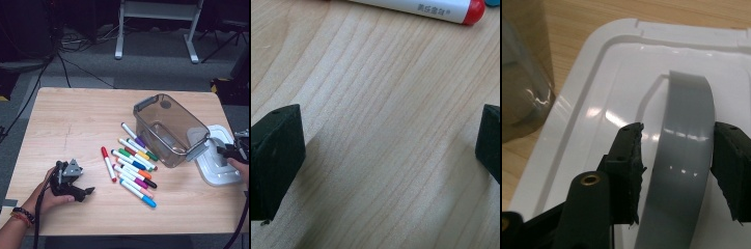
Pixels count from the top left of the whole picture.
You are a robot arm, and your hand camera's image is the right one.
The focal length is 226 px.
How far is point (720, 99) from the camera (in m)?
0.17
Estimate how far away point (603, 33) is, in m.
0.20
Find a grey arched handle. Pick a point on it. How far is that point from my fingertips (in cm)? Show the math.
Where the fingertips would meet: at (677, 137), depth ~ 11.2 cm
Grey arched handle: at (684, 144), depth ~ 9.1 cm
Ahead = object depth - fingertip depth = 9.1 - 11.2 = -2.1 cm
Right of the fingertips ~ 0.1 cm
Down from the fingertips ~ 0.2 cm
Total distance = sqrt(ahead**2 + right**2 + down**2) = sqrt((-2.1)**2 + 0.1**2 + 0.2**2) = 2.1 cm
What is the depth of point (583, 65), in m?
0.18
